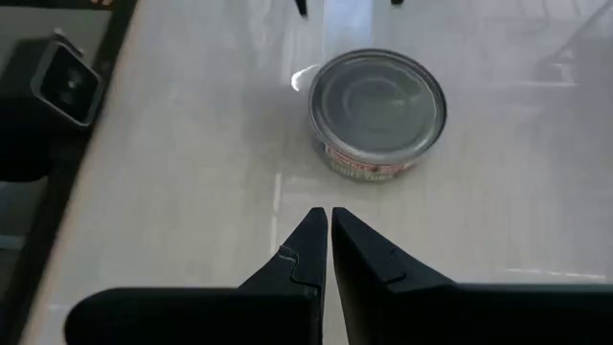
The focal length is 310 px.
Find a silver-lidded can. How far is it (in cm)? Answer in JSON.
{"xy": [377, 108], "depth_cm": 19.4}
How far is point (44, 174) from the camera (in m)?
0.214
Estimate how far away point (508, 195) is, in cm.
20.7
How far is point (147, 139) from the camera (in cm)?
22.9
